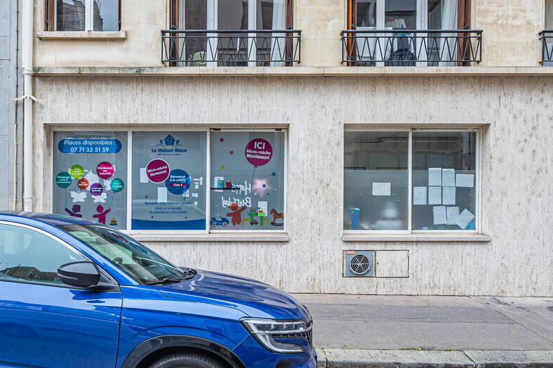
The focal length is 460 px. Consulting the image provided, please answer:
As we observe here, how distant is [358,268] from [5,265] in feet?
19.5

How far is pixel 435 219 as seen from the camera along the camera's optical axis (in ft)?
28.3

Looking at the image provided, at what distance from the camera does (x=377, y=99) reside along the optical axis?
8231mm

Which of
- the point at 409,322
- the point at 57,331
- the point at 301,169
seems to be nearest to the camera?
the point at 57,331

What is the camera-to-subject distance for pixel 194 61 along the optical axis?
8.14 meters

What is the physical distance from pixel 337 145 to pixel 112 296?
221 inches

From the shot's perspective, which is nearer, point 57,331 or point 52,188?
point 57,331

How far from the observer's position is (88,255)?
352 cm

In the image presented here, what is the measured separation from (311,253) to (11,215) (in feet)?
17.6

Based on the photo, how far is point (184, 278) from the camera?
4.08 meters

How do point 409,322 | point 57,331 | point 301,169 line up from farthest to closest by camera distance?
point 301,169, point 409,322, point 57,331

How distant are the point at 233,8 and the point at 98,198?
4.29 metres

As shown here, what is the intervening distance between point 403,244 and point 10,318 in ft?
21.3

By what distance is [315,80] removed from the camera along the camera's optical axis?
8191 millimetres

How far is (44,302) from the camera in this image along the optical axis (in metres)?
3.29

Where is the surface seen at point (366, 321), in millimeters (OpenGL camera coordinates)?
(1281, -1960, -6616)

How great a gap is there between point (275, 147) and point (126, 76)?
2.92 meters

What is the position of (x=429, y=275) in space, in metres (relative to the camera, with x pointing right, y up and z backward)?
(2.71, -1.63, -8.26)

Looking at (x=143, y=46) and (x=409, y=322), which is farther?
(x=143, y=46)

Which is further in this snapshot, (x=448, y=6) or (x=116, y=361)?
(x=448, y=6)

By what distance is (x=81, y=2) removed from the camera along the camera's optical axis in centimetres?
846

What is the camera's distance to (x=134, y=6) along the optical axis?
823 cm

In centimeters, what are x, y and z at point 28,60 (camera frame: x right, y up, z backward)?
(-430, 215, -798)
